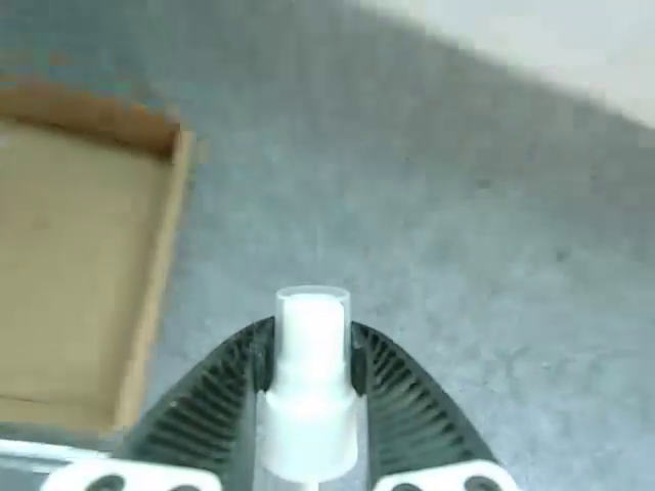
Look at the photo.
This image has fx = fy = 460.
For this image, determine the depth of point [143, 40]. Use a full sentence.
The estimated depth of point [143, 40] from the camera is 10.9 in.
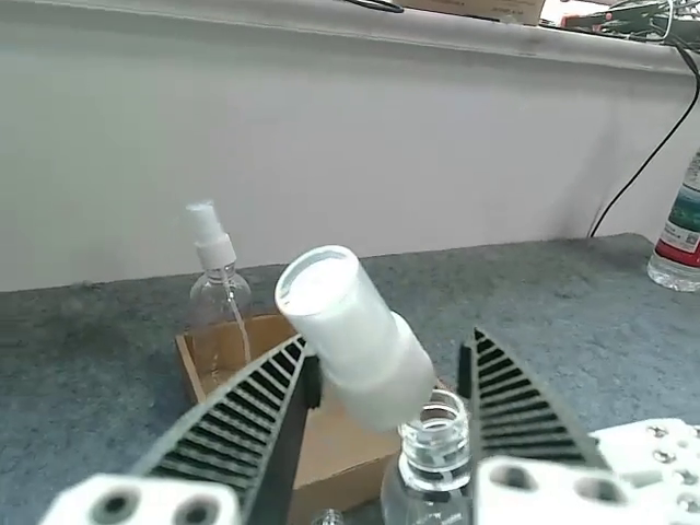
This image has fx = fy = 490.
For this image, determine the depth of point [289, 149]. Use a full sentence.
The estimated depth of point [289, 149] from the camera is 19.3 in.
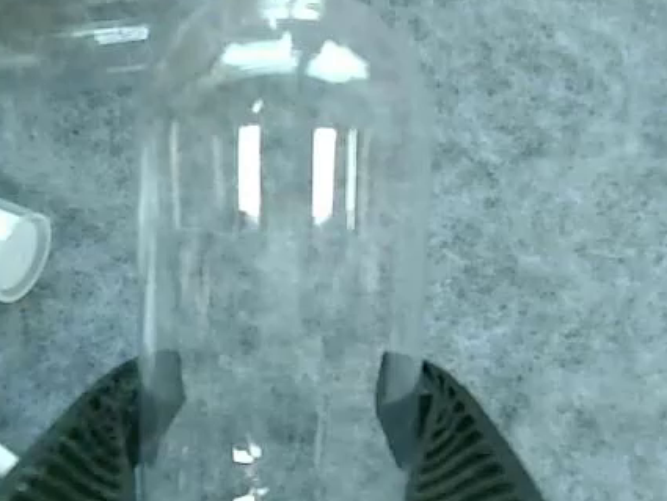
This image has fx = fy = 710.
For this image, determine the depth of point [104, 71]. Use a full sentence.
The estimated depth of point [104, 71] from the camera is 5.9 in.
